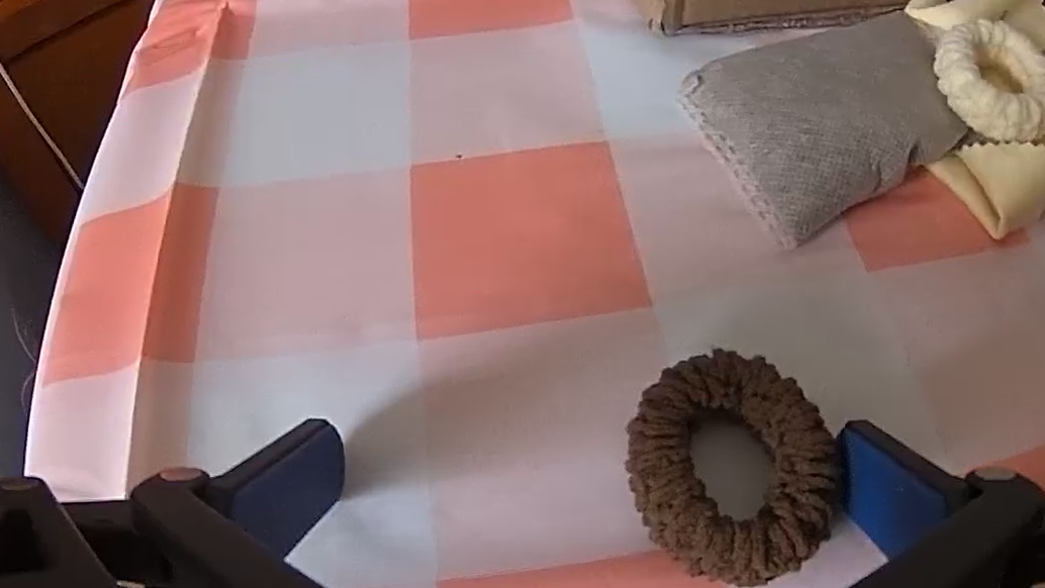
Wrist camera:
<question>Pushed sideways the short way to the frame's border, which border does the brown scrunchie hit, right or left?</question>
<answer>Right.</answer>
<question>Would turning the camera to the right make the brown scrunchie drift toward the edge of the frame?</question>
<answer>No.</answer>
